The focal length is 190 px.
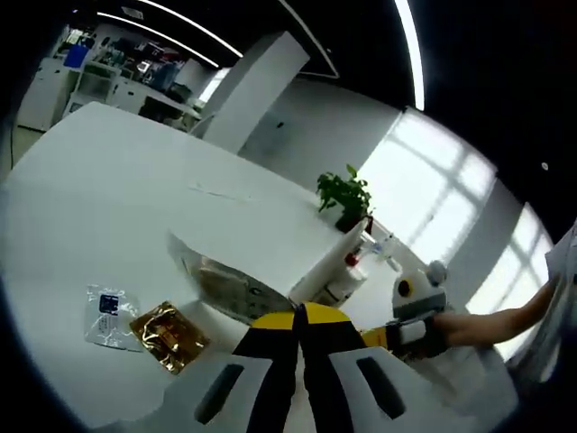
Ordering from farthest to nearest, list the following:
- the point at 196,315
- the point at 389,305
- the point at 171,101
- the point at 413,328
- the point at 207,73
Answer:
the point at 207,73 > the point at 171,101 > the point at 389,305 > the point at 196,315 > the point at 413,328

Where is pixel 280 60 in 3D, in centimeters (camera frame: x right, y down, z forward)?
(-18.1, -244.1, 226.2)

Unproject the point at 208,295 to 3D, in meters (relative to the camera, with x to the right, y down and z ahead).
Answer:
(-0.084, 0.080, 0.168)

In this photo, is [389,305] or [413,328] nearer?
[413,328]

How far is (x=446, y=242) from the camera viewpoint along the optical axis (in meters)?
1.874

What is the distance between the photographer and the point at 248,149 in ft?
11.869

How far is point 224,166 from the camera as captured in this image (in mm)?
729

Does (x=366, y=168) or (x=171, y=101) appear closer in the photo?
(x=171, y=101)

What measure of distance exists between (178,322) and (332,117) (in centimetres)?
332.9

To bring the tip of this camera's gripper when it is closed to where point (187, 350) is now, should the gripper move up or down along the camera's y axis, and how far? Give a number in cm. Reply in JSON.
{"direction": "down", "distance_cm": 8.0}

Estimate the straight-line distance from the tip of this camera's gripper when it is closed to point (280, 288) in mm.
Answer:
215

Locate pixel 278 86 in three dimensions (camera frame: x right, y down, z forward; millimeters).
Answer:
(-232, -2121, 2586)

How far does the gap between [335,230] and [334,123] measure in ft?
8.047

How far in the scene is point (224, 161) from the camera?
808 mm

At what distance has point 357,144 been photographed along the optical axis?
2626 millimetres

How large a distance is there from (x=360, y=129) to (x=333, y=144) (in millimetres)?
509

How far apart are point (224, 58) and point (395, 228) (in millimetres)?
5938

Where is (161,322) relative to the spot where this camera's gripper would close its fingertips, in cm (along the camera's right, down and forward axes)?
(-12.9, 5.6, 1.2)

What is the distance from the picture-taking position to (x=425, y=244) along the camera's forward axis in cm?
203.7

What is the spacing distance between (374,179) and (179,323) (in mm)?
2737

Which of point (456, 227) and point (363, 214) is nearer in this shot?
point (363, 214)

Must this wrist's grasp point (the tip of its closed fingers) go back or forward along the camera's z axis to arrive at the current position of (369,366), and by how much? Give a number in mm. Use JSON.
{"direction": "back", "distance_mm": 81}

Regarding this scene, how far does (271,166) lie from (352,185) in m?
2.471

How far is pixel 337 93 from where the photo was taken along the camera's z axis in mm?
2863

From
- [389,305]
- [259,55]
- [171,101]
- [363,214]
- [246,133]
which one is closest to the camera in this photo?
[389,305]

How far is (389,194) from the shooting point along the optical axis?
7.765 ft

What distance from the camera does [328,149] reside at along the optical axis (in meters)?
2.843
